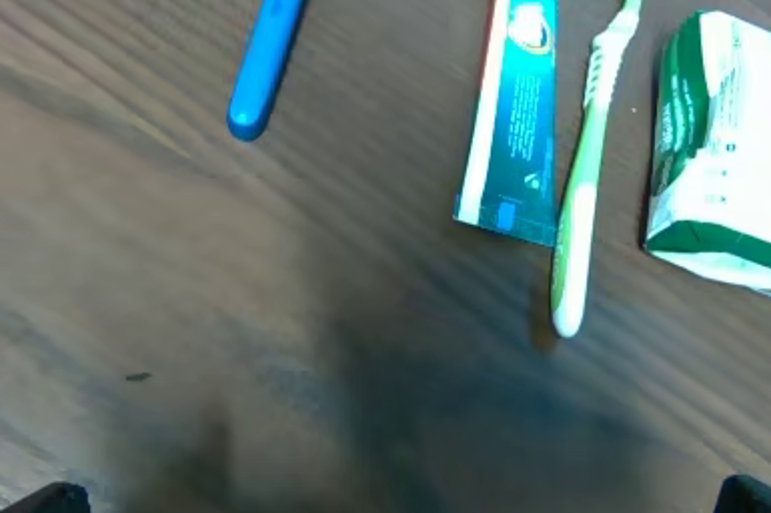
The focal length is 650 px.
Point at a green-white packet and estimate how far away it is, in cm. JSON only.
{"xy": [745, 225], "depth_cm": 18.4}
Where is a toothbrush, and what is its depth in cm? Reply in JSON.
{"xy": [571, 235], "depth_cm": 19.6}
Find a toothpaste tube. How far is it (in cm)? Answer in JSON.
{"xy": [509, 181], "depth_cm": 20.0}
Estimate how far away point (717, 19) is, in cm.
21.6
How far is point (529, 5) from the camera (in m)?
0.216
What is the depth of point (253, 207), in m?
0.189
